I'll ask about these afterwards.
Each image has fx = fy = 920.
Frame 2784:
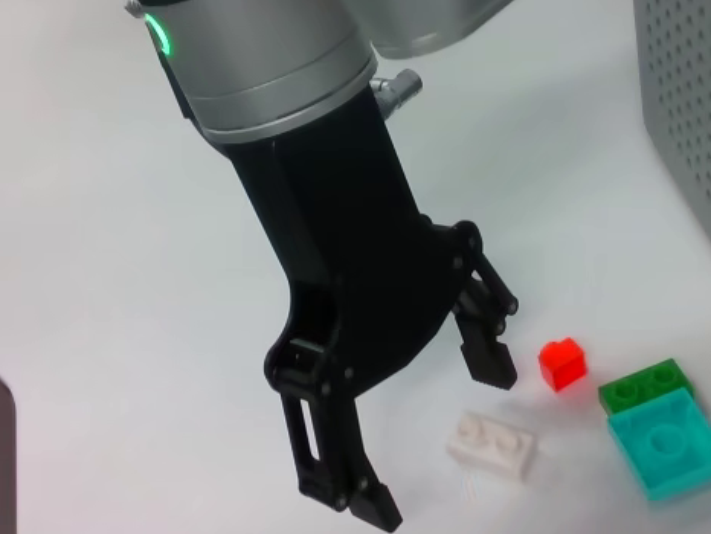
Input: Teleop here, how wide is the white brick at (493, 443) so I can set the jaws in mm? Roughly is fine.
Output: roughly 19 millimetres
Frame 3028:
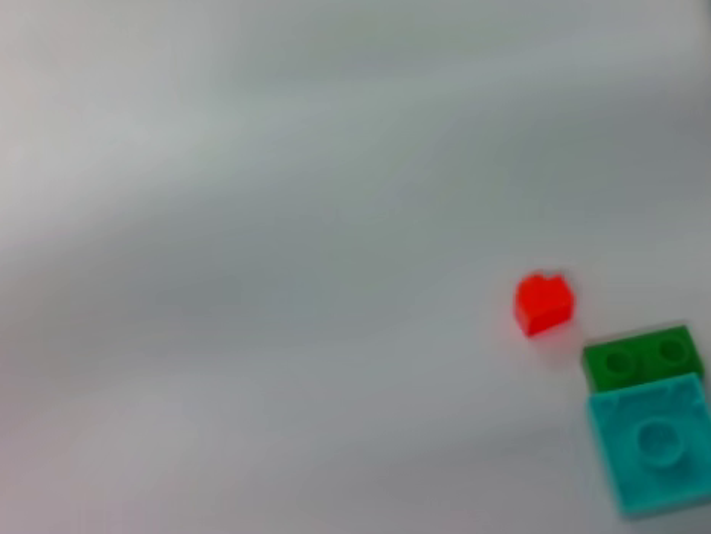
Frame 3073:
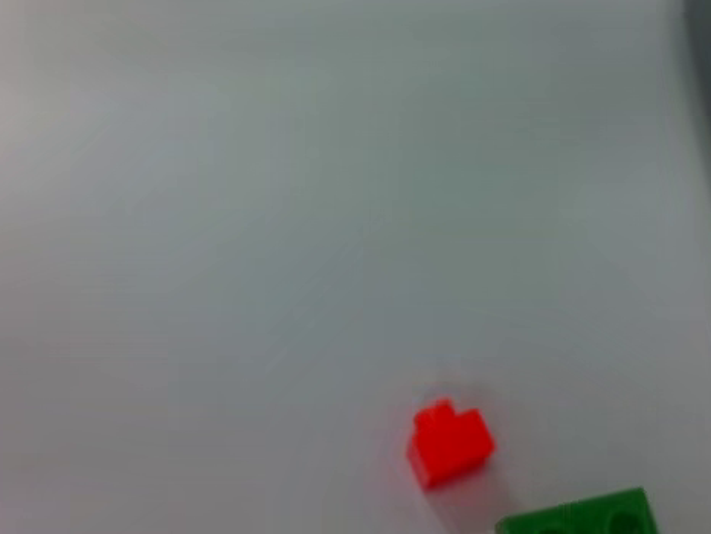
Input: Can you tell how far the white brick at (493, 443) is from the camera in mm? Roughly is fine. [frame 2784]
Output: I'd say 362 millimetres.
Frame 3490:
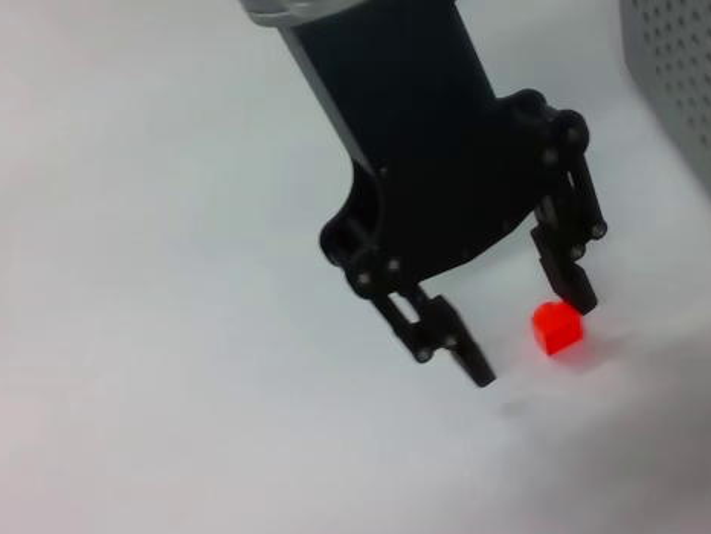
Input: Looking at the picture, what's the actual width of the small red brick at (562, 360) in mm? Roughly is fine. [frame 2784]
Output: I'd put it at 18 millimetres.
